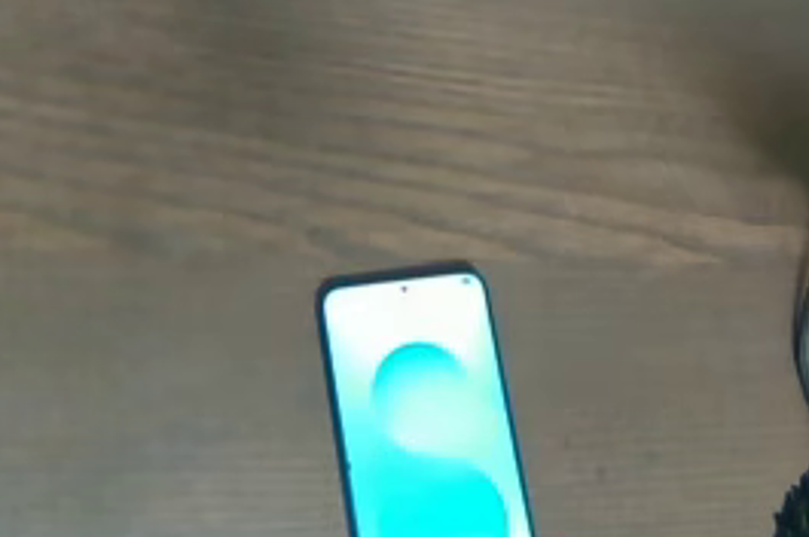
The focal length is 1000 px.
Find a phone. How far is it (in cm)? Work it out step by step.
Position in the image: (425, 440)
Endpoints: (346, 488), (521, 461)
Size in the image = sqrt((521 - 346)^2 + (488 - 461)^2) = 177 px
Real size: about 7.5 cm
Depth = focal length * real size / size in the image = 1000 * 7.5 / 177 = 42.4 cm
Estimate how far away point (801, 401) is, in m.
0.472
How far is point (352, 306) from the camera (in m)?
0.412
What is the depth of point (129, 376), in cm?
38.3
